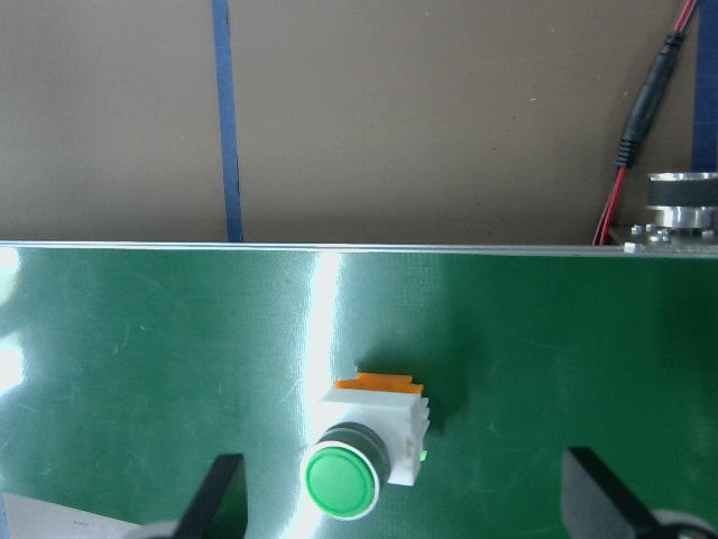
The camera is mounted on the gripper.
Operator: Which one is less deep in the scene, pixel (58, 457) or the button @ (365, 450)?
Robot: The button @ (365, 450).
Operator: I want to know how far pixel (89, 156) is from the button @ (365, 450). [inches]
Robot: 10.7 inches.
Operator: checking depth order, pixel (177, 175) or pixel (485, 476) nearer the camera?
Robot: Pixel (485, 476).
